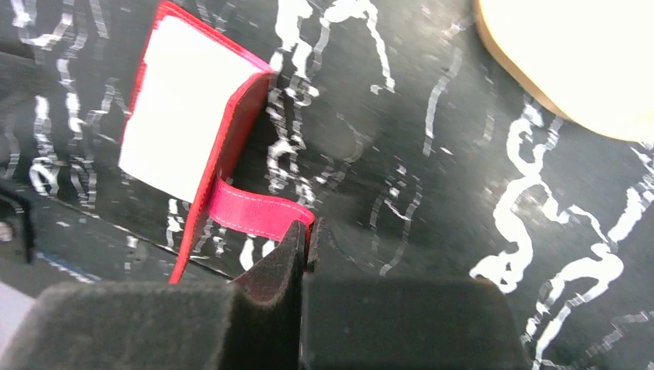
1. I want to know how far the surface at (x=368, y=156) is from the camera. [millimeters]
The surface at (x=368, y=156) sits about 191 mm away.
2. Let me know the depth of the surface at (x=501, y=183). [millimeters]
173 mm from the camera.
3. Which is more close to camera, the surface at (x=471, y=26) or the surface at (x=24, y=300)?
I'd say the surface at (x=471, y=26).
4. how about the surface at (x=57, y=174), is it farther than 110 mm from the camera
yes
